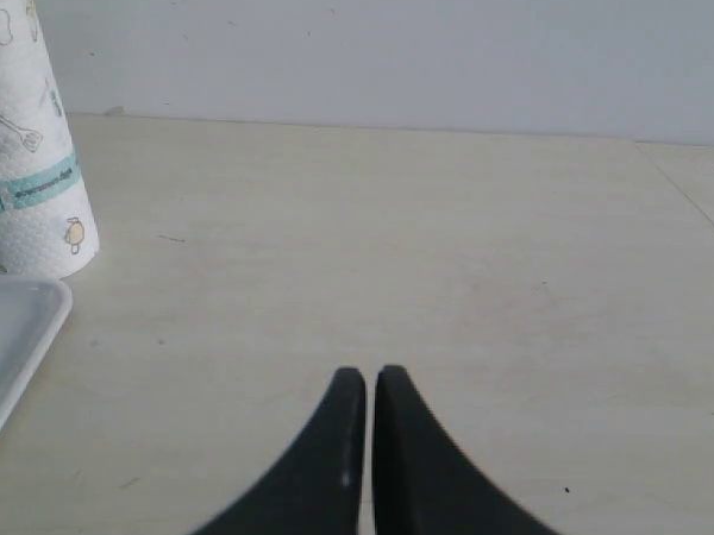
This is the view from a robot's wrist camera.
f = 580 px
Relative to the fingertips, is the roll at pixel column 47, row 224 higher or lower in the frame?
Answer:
higher
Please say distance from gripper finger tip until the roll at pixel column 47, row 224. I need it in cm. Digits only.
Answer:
35.2
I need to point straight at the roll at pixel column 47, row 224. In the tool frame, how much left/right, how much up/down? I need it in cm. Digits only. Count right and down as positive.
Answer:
-21.4, 4.9
